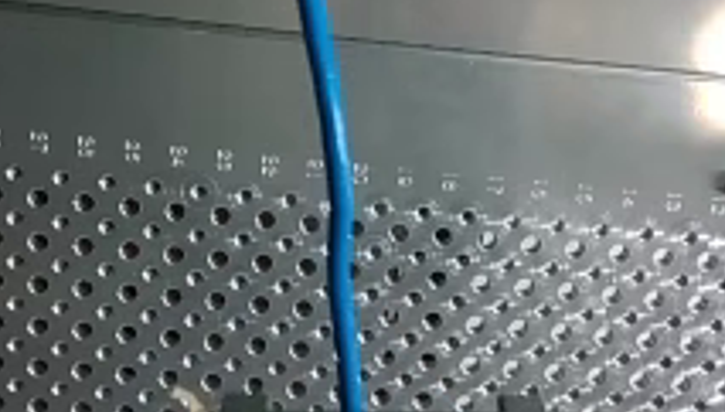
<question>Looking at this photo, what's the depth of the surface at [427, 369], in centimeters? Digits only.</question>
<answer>47.3</answer>
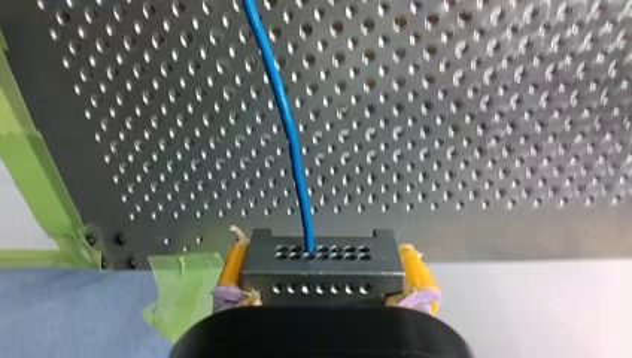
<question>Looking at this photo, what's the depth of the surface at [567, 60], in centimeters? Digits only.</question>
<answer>29.5</answer>
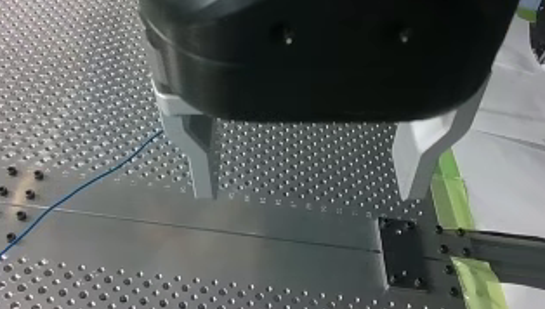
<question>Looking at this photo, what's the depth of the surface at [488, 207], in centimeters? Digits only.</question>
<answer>73.1</answer>
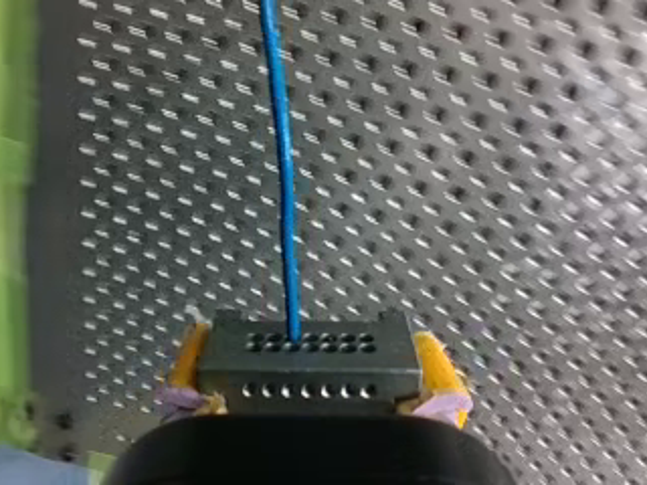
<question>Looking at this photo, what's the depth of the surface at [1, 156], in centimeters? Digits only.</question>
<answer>36.3</answer>
